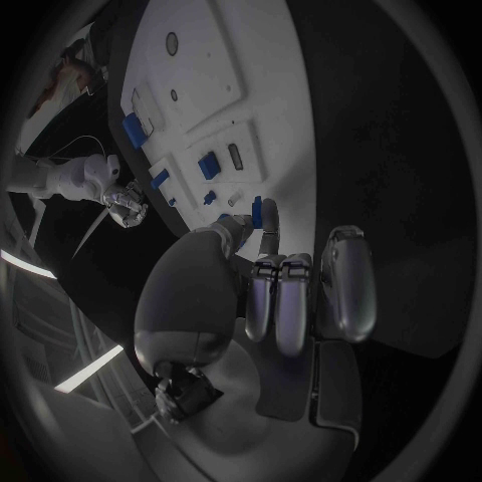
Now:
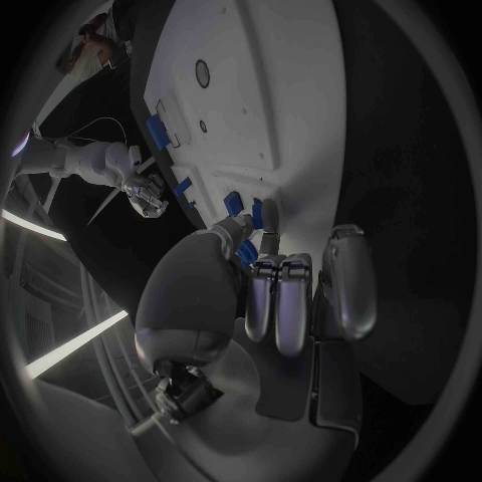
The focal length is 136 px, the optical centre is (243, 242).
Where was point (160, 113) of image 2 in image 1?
[135, 105]
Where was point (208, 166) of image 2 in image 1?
[182, 145]
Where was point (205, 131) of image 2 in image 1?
[176, 99]
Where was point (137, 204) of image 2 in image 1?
[116, 214]
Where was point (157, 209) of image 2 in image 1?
[137, 215]
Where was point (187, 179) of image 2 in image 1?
[163, 171]
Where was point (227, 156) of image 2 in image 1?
[198, 114]
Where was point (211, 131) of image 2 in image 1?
[182, 95]
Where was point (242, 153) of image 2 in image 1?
[212, 99]
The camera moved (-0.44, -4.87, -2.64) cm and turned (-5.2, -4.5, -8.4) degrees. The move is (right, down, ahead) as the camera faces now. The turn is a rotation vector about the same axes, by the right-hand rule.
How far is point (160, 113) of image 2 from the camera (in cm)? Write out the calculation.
Match in image 1: (135, 105)
Lens distortion: too large to triangulate
Estimated depth ≈ 15.4 cm
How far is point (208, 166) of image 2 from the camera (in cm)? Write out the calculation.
Match in image 1: (182, 145)
Lens distortion: too large to triangulate
Estimated depth ≈ 19.2 cm
